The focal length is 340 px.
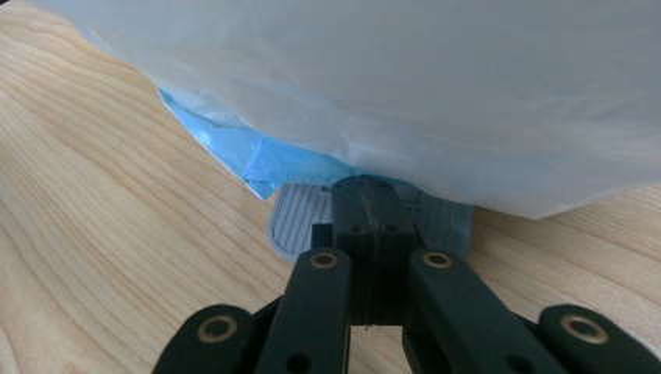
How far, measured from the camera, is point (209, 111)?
0.356 ft

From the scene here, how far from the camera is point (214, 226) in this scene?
5.50 inches

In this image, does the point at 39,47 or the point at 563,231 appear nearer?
the point at 563,231

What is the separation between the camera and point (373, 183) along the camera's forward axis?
0.097 meters

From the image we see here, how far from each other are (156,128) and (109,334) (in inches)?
4.30

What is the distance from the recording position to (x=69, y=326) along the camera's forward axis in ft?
0.407

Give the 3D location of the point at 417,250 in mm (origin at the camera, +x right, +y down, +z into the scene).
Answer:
(20, 15, 78)

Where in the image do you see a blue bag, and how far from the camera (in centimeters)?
[267,161], 9.3 centimeters

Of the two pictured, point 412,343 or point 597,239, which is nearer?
point 412,343

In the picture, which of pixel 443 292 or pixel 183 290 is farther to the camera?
pixel 183 290

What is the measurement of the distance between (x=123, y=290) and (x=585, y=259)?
0.162 meters

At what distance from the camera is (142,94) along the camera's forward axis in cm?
21.0

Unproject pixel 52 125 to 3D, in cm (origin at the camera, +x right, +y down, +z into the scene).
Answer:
(-17.1, -3.8, 20.8)

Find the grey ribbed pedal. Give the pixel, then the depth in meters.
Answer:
[301, 212], 0.110 meters

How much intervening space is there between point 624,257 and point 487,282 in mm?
42

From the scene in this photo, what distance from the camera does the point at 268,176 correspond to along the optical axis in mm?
91

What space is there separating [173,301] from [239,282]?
0.025m

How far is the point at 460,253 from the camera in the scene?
0.333 feet

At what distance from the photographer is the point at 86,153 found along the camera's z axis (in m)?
0.184
